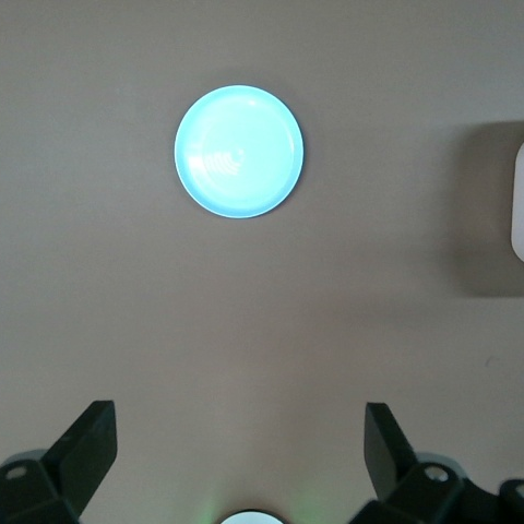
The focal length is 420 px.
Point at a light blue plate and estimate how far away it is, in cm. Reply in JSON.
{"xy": [239, 147], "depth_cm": 61.5}
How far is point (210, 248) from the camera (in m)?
0.649
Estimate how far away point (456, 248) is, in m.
0.636
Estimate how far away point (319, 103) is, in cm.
60.8
